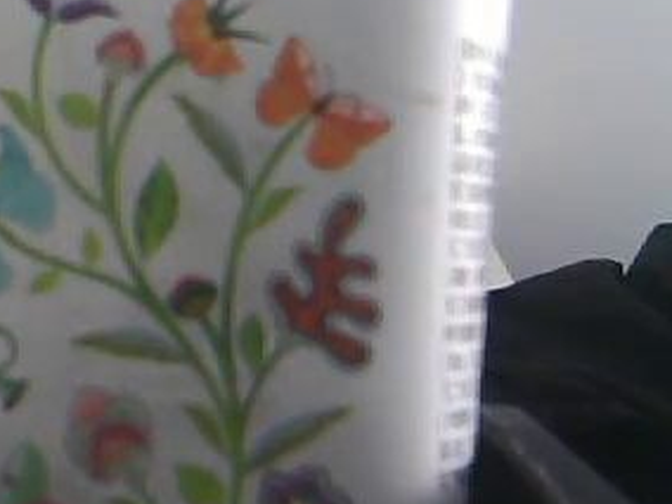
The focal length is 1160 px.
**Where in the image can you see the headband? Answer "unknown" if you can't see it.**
unknown

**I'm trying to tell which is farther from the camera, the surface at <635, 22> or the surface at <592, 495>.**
It's the surface at <635, 22>.

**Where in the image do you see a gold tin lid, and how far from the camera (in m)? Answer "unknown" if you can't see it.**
unknown

